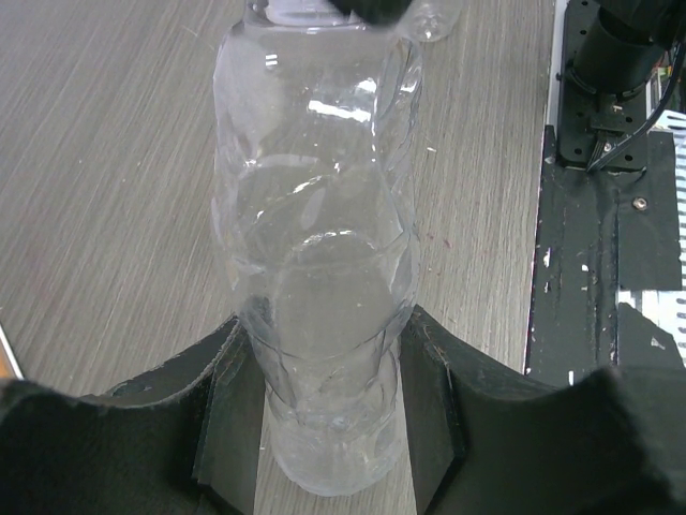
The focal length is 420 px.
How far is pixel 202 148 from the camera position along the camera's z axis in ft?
1.331

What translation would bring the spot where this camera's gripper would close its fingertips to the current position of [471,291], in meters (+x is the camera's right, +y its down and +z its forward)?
(0.103, 0.006, 0.179)

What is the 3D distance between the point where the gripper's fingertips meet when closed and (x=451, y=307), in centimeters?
19.7

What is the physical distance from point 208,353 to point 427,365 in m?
0.050

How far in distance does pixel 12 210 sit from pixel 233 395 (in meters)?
0.434

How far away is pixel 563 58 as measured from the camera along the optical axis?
40.0 centimetres

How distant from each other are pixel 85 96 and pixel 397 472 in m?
0.478

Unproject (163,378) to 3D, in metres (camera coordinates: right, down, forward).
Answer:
(-0.035, 0.023, 0.080)

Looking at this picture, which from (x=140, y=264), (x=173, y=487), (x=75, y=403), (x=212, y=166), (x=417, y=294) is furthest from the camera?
(x=212, y=166)

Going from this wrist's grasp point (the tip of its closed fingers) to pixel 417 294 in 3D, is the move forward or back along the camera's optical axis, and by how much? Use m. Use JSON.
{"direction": "forward", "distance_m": 0.183}

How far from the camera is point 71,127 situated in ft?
1.423

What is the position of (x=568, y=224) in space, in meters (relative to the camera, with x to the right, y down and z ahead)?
(0.183, -0.029, 0.341)

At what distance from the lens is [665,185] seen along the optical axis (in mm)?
344

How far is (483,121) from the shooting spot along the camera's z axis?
387 mm

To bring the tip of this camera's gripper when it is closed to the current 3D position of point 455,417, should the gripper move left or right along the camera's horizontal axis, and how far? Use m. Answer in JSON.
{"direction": "right", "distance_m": 0.023}

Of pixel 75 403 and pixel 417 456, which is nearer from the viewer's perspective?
pixel 75 403

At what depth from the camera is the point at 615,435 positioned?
3.7 cm

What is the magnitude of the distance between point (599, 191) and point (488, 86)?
14.3 centimetres

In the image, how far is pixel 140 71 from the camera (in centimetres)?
45.4

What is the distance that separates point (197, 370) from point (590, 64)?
1.346ft

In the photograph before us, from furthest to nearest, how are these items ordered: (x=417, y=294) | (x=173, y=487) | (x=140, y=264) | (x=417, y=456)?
(x=140, y=264), (x=417, y=294), (x=417, y=456), (x=173, y=487)

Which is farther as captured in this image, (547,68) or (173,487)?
(547,68)

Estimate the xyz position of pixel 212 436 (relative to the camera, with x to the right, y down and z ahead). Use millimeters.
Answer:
(-24, 33, 77)

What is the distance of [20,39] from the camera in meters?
0.493

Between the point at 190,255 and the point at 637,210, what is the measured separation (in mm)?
374

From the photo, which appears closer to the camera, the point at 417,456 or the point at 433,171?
the point at 417,456

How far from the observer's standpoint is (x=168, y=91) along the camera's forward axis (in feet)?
1.438
